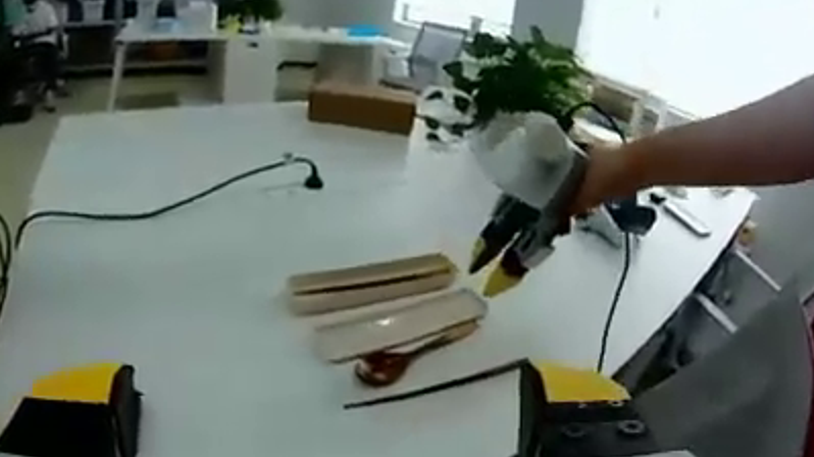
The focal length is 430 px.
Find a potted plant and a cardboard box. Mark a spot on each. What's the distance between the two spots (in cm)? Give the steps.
Potted plant: at (506, 76), depth ~ 114.2 cm
Cardboard box: at (370, 107), depth ~ 121.6 cm
Gap across the image ~ 39.5 cm
Depth gap = 121.6 - 114.2 = 7.4 cm
Total distance = sqrt(gap across the image**2 + depth gap**2) = sqrt(39.5**2 + 7.4**2) = 40.2 cm
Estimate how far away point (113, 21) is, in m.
4.979
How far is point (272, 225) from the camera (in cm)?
68.9
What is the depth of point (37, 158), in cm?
274.6
